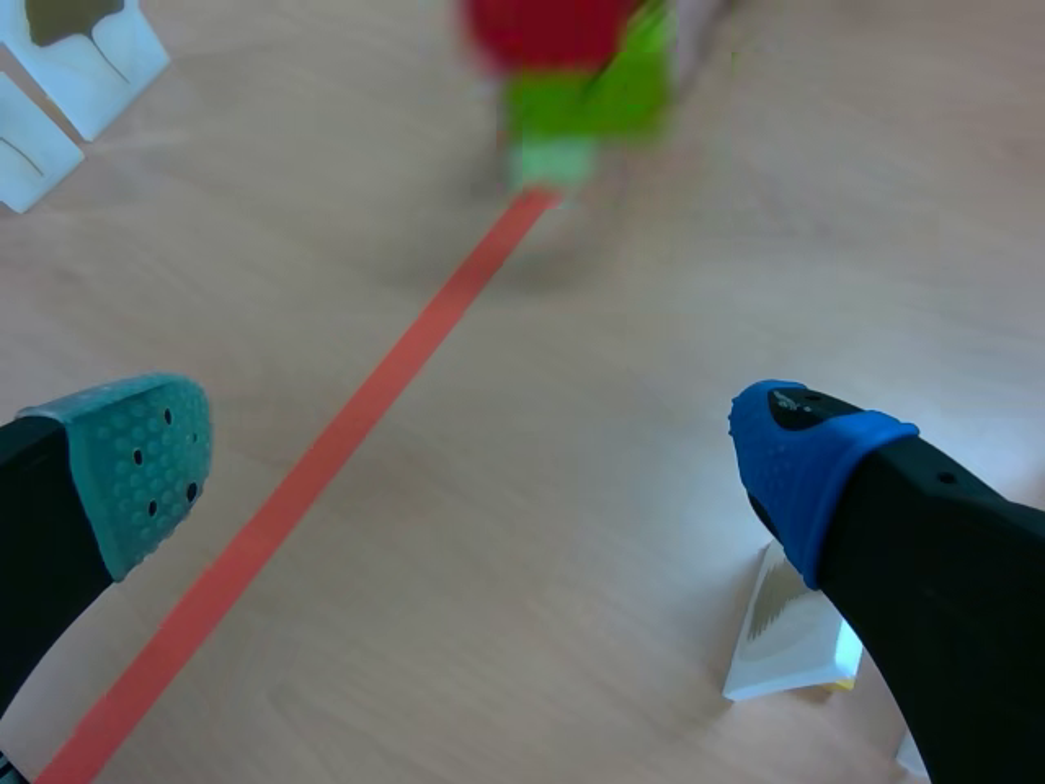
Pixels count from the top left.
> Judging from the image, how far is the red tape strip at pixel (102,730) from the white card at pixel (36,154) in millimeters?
351 millimetres
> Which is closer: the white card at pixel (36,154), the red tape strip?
the red tape strip
